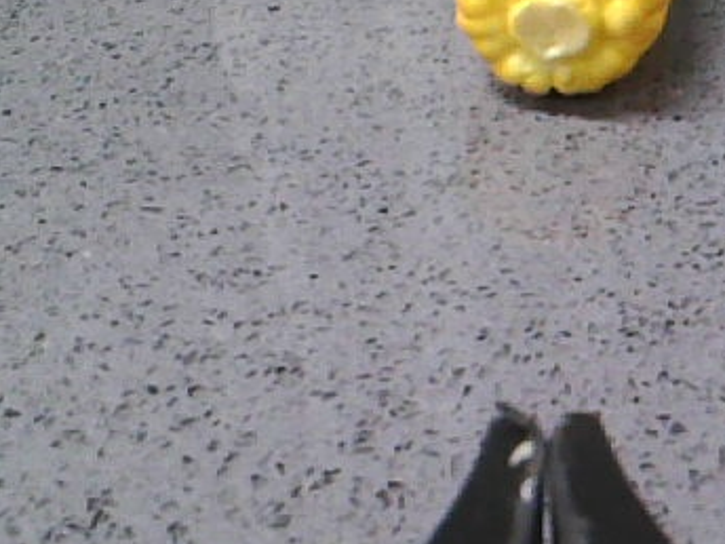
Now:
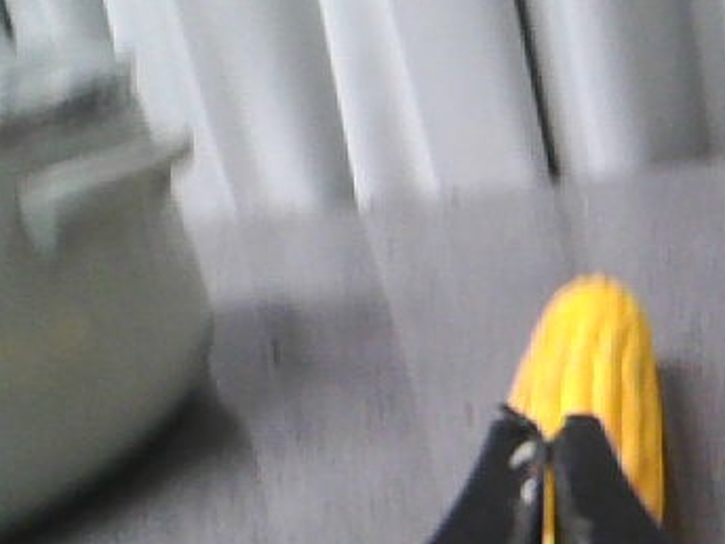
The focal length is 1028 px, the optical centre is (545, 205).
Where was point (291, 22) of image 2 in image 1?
out of view
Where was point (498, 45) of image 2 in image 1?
out of view
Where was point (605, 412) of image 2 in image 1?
out of view
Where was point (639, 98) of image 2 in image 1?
out of view
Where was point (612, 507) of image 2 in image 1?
on the gripper
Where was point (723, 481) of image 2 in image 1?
out of view
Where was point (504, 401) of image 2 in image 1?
out of view
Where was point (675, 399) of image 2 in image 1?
out of view
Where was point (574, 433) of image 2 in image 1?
on the gripper
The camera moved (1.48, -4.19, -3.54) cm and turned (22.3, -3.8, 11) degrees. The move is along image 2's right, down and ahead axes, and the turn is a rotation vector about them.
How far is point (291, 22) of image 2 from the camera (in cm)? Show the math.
Match in image 1: out of view, so can't triangulate
Estimated depth ≈ 77.5 cm
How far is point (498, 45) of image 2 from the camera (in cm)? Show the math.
Match in image 1: out of view, so can't triangulate
Estimated depth ≈ 72.0 cm
